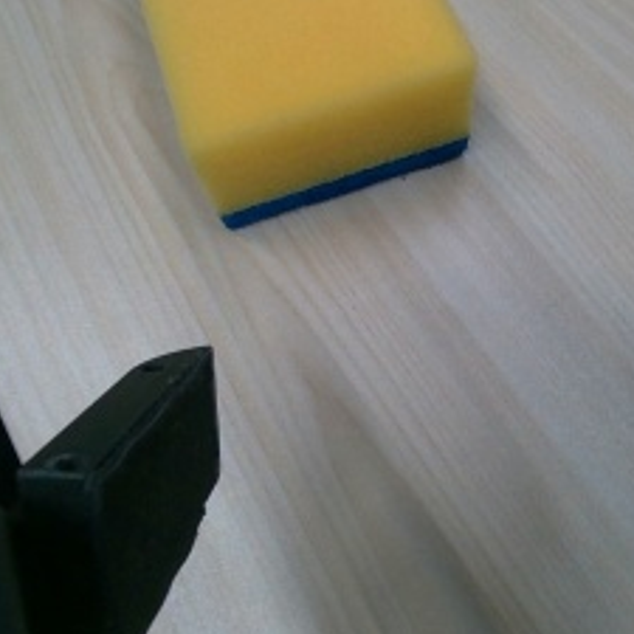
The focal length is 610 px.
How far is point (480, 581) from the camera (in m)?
0.13
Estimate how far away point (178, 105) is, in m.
0.14
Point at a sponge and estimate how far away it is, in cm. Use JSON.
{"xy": [311, 94], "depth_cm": 13.6}
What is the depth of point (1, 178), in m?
0.17
